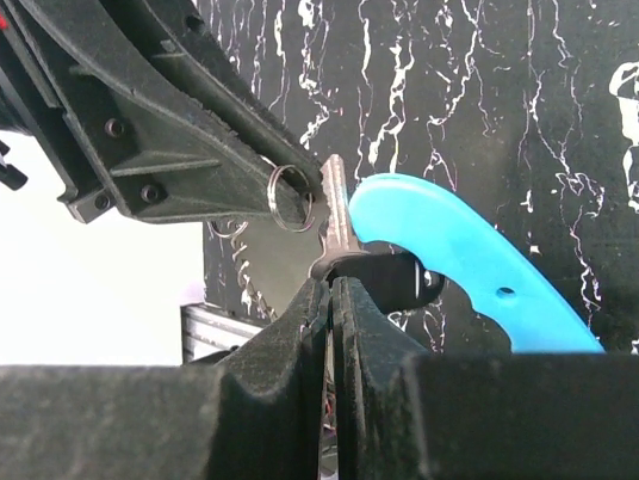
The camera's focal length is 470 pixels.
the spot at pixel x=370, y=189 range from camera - 15.1 cm
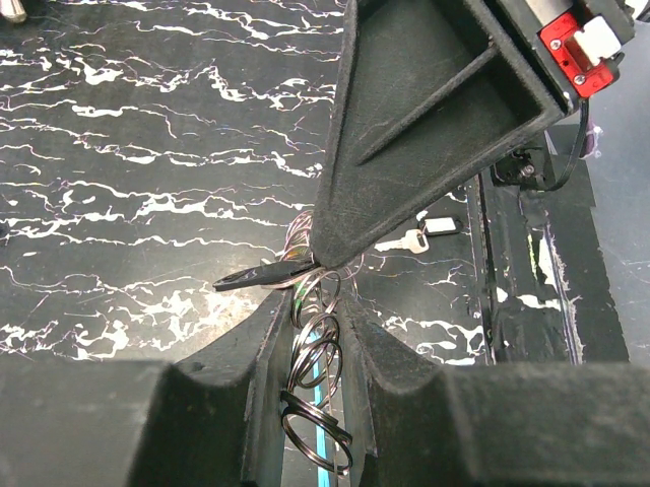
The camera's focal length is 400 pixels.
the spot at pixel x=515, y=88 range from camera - 10.4 cm
